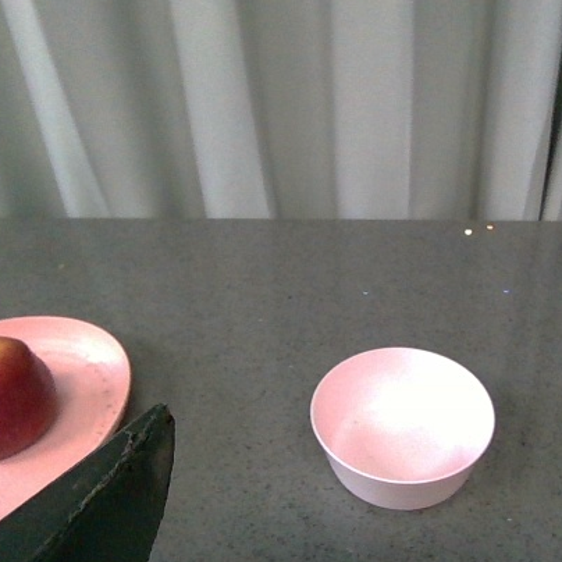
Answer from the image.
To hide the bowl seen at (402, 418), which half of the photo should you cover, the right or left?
right
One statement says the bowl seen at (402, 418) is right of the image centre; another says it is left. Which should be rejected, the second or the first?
the second
